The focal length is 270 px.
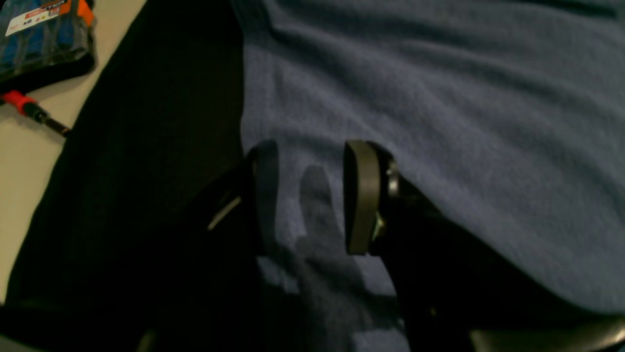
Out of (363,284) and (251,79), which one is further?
(251,79)

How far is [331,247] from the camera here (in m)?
0.159

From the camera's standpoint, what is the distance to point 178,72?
0.229m

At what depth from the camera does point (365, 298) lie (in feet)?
0.484

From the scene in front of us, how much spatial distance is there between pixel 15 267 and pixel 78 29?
0.672ft

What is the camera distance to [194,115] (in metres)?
0.212

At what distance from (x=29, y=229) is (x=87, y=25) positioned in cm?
19.1

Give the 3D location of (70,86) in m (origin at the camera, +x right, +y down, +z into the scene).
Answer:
(-0.223, -0.083, 0.236)

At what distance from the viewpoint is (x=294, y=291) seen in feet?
0.499

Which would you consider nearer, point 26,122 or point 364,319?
point 364,319

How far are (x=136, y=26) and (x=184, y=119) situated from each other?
0.123 m

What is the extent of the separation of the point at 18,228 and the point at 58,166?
0.163 feet

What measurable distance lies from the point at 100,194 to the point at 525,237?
28.5cm

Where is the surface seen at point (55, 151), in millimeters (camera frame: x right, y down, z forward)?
(-211, -22, 210)

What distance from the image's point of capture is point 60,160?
202 mm

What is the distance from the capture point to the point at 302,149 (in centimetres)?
18.3

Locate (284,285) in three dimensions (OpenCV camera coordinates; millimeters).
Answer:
(-19, 62, 154)

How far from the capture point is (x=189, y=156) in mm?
198

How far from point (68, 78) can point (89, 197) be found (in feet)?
0.436

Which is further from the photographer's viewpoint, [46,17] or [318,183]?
[46,17]

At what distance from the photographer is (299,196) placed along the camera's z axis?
17.3 centimetres
